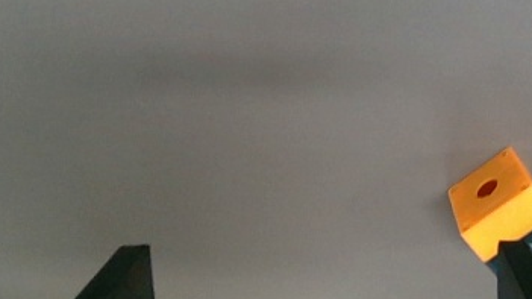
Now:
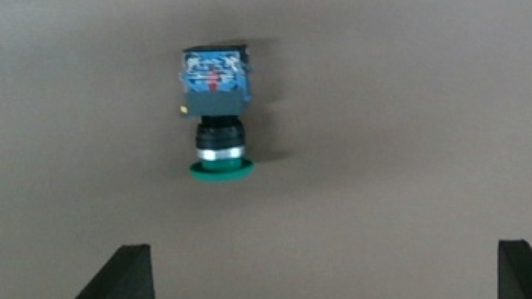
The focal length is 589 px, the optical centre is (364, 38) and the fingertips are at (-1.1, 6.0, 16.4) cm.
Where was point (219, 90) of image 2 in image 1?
out of view
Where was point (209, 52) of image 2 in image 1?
out of view
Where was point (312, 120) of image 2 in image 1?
out of view
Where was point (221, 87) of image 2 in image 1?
out of view
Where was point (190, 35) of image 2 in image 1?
out of view
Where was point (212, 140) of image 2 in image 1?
out of view
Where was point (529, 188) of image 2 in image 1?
[403, 19]
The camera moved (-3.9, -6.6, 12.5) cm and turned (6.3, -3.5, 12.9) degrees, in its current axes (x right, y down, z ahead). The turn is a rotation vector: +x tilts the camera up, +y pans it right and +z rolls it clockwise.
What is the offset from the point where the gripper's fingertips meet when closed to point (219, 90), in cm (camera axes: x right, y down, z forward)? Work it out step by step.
Match in image 1: out of view, so can't triangulate
Estimated depth ~ 34.4 cm
Right of the camera = (x - centre x) * depth / focal length = (219 - 364) * 34.4 / 589 = -8.5 cm
Down from the camera = (y - centre y) * depth / focal length = (90 - 38) * 34.4 / 589 = 3.0 cm
From the fingertips = (right, down, depth) - fingertips = (-8.5, 3.0, 34.4) - (-1.1, 6.0, 16.4) = (-7.4, -3.0, 18.0) cm
Is that point where the fingertips would close? no
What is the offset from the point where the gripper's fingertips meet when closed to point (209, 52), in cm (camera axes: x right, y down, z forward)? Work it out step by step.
Match in image 1: out of view, so can't triangulate
Estimated depth ~ 34.4 cm
Right of the camera = (x - centre x) * depth / focal length = (209 - 364) * 34.4 / 589 = -9.1 cm
Down from the camera = (y - centre y) * depth / focal length = (52 - 38) * 34.4 / 589 = 0.8 cm
From the fingertips = (right, down, depth) - fingertips = (-9.1, 0.8, 34.4) - (-1.1, 6.0, 16.4) = (-8.0, -5.2, 18.0) cm
Is that point where the fingertips would close? no
